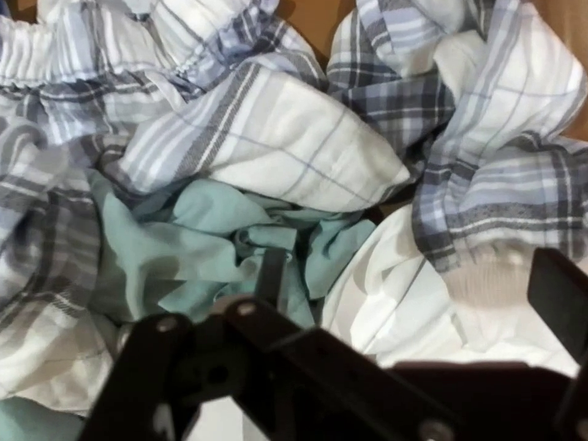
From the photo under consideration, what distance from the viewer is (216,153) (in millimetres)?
230

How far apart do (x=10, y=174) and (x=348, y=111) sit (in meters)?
0.156

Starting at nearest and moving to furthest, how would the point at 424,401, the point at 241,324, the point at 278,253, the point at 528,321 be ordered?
the point at 424,401
the point at 241,324
the point at 278,253
the point at 528,321

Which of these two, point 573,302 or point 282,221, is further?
point 282,221

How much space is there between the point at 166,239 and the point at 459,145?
0.164 metres

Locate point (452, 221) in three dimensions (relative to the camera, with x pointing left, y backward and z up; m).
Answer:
(-0.083, -0.228, 0.000)

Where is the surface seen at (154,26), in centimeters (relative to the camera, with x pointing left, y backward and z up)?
(8.1, -27.1, 11.4)

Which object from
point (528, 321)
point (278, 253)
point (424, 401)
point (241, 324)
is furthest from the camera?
point (528, 321)

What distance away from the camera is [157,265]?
0.730 ft

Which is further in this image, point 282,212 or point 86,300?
point 282,212

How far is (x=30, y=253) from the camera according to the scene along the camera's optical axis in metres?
0.198

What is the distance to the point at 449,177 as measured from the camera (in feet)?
0.799

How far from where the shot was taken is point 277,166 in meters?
0.238

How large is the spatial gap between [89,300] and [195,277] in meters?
0.050

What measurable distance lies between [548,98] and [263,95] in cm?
15.3

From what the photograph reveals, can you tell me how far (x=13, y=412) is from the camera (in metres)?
0.256

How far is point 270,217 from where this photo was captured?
0.248 metres

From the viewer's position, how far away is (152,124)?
9.17 inches

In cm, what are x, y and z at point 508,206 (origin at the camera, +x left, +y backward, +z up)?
(-10.6, -21.6, 0.7)

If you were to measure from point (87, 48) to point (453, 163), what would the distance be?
21.2 cm

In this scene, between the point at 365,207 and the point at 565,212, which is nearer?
the point at 565,212

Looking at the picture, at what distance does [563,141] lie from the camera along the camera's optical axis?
0.766 ft

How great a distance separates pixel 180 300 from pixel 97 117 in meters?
0.119
